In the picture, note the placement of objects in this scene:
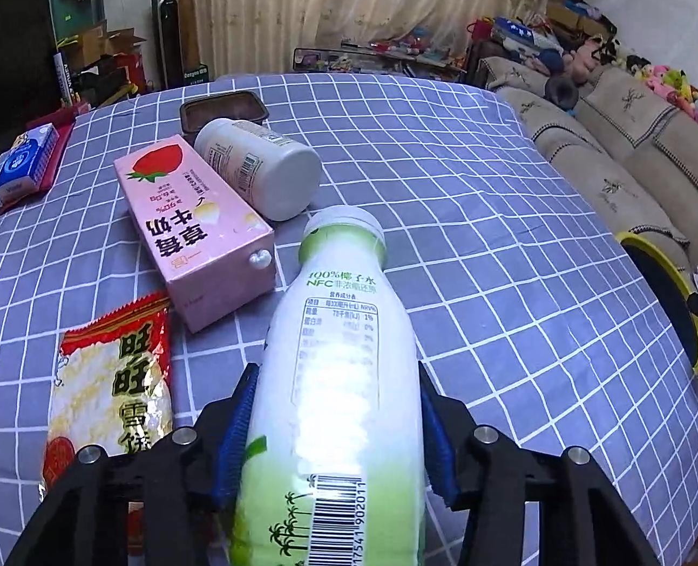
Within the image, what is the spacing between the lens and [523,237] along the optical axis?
21.3 centimetres

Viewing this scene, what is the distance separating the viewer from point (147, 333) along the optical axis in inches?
4.65

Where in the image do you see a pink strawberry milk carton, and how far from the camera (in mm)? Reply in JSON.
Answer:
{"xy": [195, 227], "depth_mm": 128}

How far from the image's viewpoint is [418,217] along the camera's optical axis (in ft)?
0.680

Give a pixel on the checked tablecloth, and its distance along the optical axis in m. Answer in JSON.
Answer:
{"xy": [495, 260], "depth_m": 0.194}

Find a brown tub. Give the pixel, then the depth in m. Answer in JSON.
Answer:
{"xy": [225, 109], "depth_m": 0.230}

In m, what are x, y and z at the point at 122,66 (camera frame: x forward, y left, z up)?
(1.297, 1.307, 1.306)

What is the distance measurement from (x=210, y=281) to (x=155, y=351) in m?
0.036

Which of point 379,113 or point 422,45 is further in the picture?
point 422,45

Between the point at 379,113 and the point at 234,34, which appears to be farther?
the point at 234,34

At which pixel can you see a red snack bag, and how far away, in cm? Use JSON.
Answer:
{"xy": [112, 384], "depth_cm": 10.1}

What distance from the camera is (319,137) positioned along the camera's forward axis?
0.855ft

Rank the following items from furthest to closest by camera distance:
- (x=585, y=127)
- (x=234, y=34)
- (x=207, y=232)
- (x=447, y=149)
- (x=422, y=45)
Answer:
(x=422, y=45) > (x=234, y=34) > (x=585, y=127) > (x=447, y=149) > (x=207, y=232)

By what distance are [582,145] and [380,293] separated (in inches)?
63.57

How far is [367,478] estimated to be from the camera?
0.203ft

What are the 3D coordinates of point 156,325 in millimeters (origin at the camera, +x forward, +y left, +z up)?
(120, 79, -17)

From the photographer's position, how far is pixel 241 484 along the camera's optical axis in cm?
6.1

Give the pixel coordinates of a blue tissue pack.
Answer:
(25, 163)

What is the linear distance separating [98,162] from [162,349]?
0.221 m

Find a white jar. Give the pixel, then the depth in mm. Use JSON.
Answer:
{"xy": [257, 168], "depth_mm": 159}

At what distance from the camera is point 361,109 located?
0.300 m

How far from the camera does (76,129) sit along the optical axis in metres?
0.224

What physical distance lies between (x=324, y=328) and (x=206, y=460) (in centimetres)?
4.5
